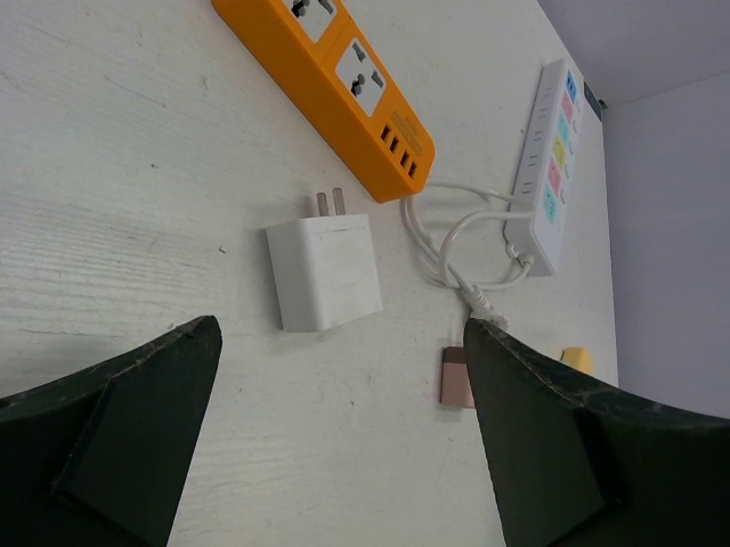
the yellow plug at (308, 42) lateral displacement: Left: 2.0 centimetres.
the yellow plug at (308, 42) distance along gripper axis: 15.3 centimetres.
